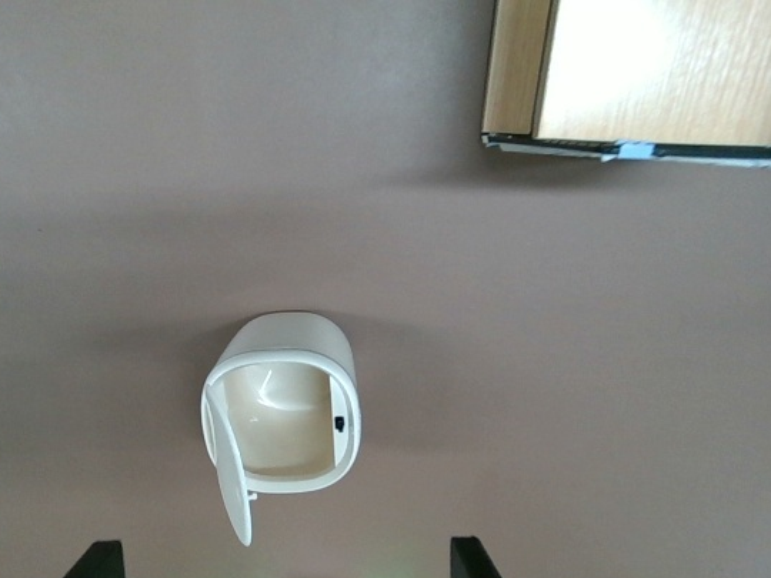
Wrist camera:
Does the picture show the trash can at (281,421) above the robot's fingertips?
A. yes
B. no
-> A
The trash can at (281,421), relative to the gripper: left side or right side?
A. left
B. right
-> A
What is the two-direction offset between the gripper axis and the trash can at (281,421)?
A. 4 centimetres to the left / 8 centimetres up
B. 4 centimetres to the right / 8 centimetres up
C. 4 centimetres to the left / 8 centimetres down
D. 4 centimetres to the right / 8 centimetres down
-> C
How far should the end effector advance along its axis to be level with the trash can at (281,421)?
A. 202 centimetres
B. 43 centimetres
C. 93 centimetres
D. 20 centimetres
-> B
